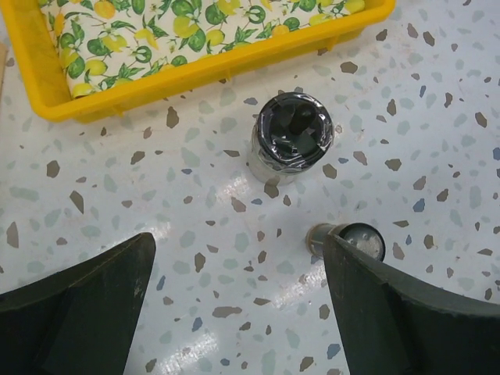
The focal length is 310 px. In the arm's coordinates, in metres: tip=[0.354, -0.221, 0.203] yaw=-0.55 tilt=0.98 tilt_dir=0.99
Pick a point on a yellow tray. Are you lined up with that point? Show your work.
Yellow tray: at (45, 83)
Spot straight below the gripper: (238, 236)
Offset right in the image ≈ -0.187 m
Offset up in the image ≈ 0.146 m
Image right, in the arm's axes = (cos(yaw), sin(yaw)) = (cos(-0.55), sin(-0.55)) = (0.853, -0.523)
Image up, in the arm's axes = (-sin(yaw), cos(yaw)) = (0.523, 0.853)
Move = offset right × image right + offset up × image up = -0.187 × (0.853, -0.523) + 0.146 × (0.523, 0.853) = (-0.083, 0.222) m
Goal = tip + move = (0.354, -0.221) + (-0.083, 0.222) = (0.271, 0.001) m
Distance to move = √((-0.083)² + 0.222²) = 0.237 m
Lined up (within 0.02 m)? 0.237 ≥ 0.02, so no
